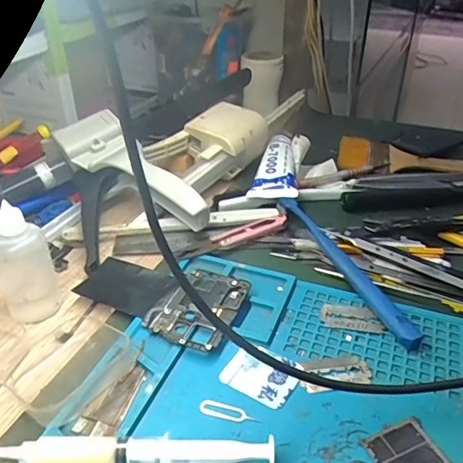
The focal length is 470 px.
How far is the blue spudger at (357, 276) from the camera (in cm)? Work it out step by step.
Edge pixels: (278, 200), (419, 347)
Actual span ≈ 15.3 cm
Apparent span = √((419 - 278)² + (347 - 200)²) = 204 px
Depth = focal length × actual span / apparent span = 470 × 15.3 / 204 = 35.2 cm
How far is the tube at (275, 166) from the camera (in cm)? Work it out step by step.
Edge pixels: (277, 134), (277, 199)
Actual span ≈ 6.5 cm
Apparent span = 199 - 134 = 65 px
Depth = focal length × actual span / apparent span = 470 × 6.5 / 65 = 47.0 cm
